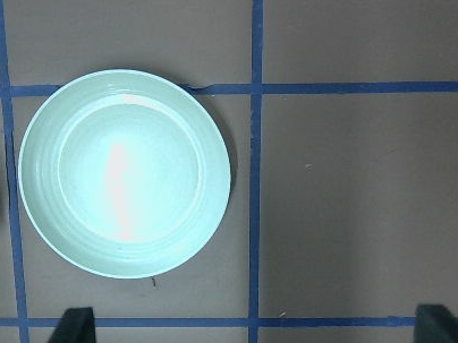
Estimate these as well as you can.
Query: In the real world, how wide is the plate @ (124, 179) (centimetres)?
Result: approximately 19.7 cm
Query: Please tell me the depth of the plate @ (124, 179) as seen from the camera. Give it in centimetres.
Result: approximately 51.2 cm
